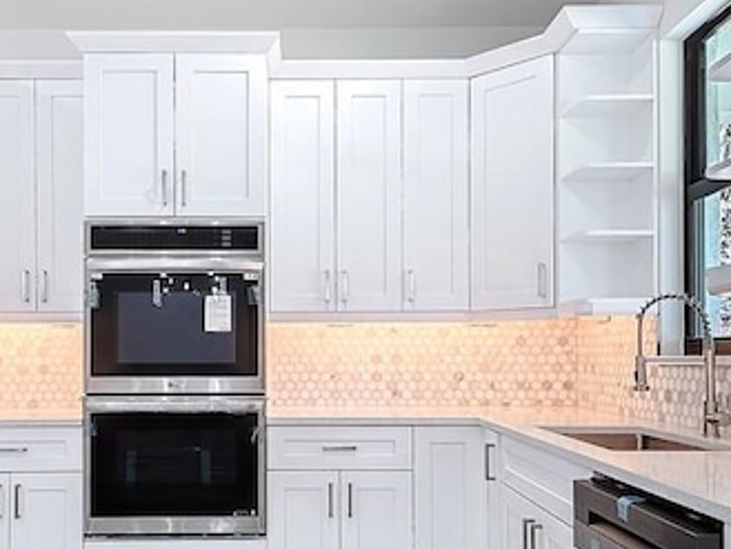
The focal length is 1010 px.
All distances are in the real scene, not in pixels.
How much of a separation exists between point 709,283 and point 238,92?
2.46 m

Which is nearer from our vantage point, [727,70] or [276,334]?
[727,70]

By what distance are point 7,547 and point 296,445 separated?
50.3 inches

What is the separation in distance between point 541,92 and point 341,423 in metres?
1.63

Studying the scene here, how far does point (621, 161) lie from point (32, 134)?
2.59 m

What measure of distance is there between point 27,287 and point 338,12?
193 cm

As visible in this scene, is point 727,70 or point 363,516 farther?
point 363,516

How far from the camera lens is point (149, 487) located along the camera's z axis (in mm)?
4127

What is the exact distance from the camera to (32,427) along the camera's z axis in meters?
4.13

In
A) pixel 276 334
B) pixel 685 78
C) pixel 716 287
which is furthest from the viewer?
pixel 276 334

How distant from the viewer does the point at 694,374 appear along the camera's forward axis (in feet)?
11.5

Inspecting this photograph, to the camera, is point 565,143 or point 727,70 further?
point 565,143

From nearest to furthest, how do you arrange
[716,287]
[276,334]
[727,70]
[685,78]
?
[716,287] → [727,70] → [685,78] → [276,334]

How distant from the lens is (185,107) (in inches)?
171

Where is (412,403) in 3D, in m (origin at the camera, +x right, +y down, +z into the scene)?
(0.22, 0.62, 4.85)

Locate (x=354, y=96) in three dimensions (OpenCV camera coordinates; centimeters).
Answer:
(-5, -80, 467)

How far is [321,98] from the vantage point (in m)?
4.66

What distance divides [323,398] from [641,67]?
203 centimetres

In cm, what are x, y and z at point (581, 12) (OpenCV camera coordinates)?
(84, -102, 411)

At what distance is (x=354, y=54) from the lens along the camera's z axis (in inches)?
200

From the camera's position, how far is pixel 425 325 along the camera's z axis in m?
4.89

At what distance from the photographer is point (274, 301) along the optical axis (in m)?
4.56

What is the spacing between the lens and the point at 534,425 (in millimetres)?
3702
